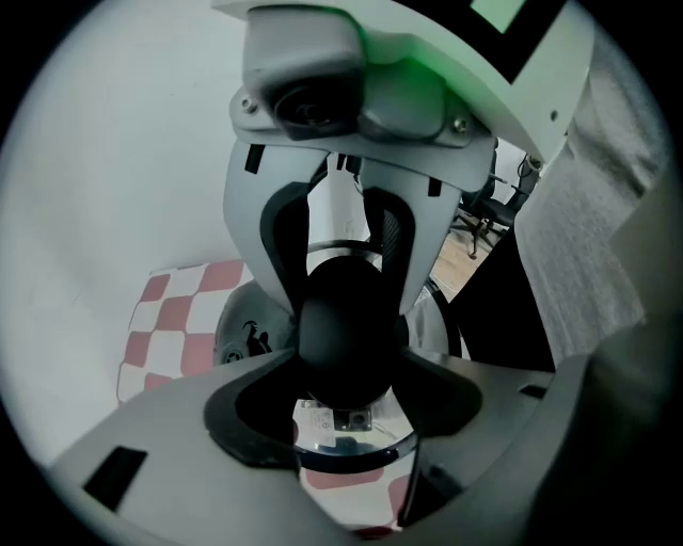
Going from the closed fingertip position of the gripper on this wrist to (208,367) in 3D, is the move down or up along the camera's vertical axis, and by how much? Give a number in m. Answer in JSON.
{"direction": "down", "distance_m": 0.076}

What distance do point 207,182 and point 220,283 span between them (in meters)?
0.236

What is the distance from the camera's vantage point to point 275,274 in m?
0.099

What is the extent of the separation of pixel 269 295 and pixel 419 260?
10.5cm

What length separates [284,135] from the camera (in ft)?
0.170

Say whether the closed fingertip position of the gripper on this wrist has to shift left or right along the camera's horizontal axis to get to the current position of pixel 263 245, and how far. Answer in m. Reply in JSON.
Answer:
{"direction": "left", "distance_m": 0.055}

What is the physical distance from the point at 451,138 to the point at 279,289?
12.6 cm

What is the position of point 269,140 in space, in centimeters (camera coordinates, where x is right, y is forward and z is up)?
(-3.1, 5.3, 5.4)

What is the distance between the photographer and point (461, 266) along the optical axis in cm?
125.7

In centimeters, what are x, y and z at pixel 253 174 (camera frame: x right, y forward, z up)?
(-4.3, 6.5, 4.6)

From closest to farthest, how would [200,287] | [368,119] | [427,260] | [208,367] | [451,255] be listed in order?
[368,119] → [427,260] → [208,367] → [200,287] → [451,255]

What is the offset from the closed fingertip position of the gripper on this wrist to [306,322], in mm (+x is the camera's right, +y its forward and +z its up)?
(-29, -22, 23)

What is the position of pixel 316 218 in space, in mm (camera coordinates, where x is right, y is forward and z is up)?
(-110, 619, 204)

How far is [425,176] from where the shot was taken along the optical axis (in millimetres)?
65

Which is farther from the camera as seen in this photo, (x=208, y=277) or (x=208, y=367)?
(x=208, y=277)

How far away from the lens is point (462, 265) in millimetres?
1262

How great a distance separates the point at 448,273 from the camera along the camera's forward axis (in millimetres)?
1198

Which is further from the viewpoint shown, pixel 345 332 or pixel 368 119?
pixel 345 332

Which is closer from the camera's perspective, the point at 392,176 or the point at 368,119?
the point at 368,119

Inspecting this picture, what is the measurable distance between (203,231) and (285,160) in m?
0.403

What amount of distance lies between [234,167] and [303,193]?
1.54 inches

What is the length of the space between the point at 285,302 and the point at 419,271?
0.313 ft

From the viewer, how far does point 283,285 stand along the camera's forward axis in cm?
10.4

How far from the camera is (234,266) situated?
0.253 metres

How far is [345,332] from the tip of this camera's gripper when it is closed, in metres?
0.033

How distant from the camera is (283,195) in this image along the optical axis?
7.2cm

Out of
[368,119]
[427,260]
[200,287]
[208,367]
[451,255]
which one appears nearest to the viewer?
[368,119]
